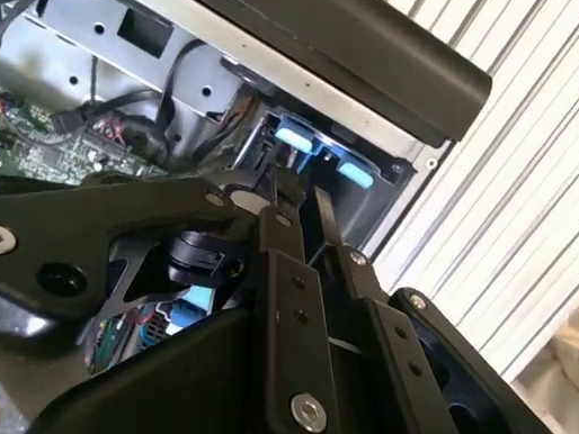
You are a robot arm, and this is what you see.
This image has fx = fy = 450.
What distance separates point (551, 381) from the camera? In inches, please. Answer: 27.0 in
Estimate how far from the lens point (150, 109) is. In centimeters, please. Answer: 31.5 cm
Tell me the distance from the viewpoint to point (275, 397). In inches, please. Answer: 2.5 in
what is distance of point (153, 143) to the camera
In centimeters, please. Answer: 32.4 cm
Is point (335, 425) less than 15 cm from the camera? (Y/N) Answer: Y
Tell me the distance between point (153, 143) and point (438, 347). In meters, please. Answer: 0.271 m
